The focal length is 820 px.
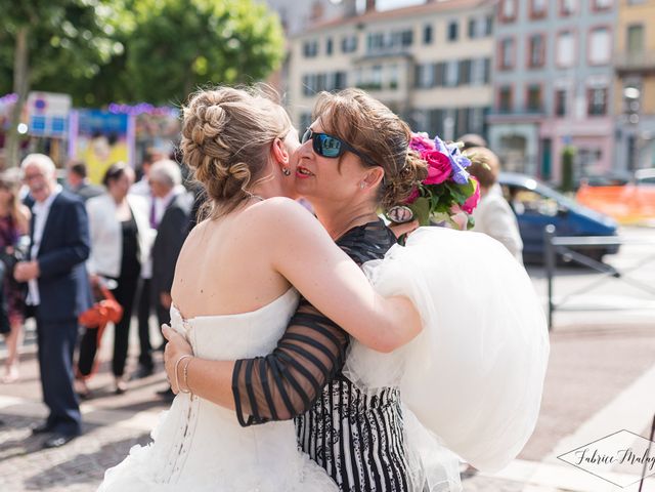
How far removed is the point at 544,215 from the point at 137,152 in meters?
12.2

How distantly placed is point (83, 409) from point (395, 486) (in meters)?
4.80

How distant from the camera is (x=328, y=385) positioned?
211 centimetres

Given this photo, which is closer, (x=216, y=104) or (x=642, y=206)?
(x=216, y=104)

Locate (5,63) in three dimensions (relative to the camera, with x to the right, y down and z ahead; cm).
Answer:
(-1288, -731, 3272)

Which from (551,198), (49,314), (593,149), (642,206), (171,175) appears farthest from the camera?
(593,149)

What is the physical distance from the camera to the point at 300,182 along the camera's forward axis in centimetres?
222

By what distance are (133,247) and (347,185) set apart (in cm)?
539

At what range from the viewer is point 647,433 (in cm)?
527

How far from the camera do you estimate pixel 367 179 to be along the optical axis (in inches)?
85.6

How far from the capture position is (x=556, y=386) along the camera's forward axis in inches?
271

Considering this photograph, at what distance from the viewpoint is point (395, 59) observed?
58750 millimetres

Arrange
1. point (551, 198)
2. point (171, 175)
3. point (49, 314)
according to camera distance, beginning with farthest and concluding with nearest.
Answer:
point (551, 198), point (171, 175), point (49, 314)

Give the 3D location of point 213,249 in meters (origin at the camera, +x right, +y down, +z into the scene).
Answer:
(-0.29, 0.01, 2.04)

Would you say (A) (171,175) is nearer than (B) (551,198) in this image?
Yes

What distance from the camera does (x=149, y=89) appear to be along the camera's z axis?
1403 inches

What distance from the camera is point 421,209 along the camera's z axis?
2438 millimetres

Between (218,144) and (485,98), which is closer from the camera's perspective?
(218,144)

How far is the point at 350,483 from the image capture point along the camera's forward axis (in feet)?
6.86

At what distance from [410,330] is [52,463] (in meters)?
3.80

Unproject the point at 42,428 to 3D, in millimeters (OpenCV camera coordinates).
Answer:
(-1956, 1254, 5613)

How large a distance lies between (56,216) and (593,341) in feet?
19.4

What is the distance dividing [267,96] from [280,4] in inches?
2761
